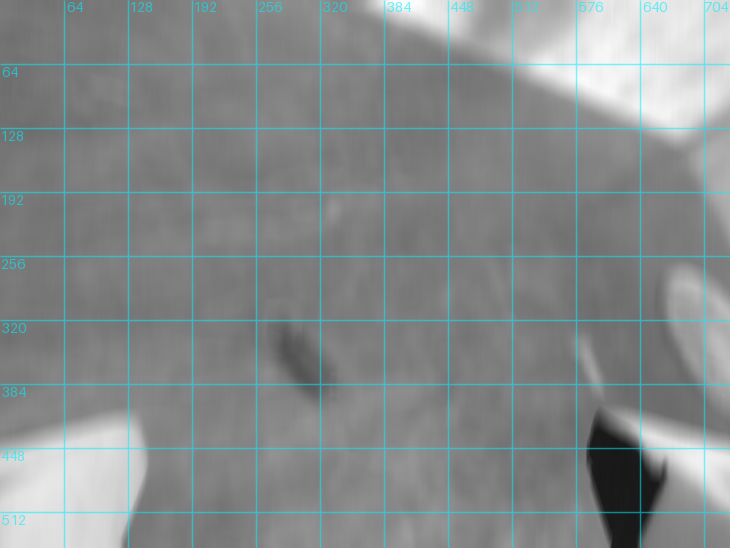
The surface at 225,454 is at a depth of 0.237 metres.
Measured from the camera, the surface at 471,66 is 0.539 metres away.
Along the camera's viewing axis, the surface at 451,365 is 0.329 metres out.
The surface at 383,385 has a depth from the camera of 0.297 metres.
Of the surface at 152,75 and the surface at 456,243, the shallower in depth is the surface at 152,75.
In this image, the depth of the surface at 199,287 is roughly 0.269 metres.
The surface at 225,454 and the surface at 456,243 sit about 0.249 metres from each other.
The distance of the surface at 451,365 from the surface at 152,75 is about 0.302 metres.
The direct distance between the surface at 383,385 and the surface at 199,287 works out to 0.133 metres.
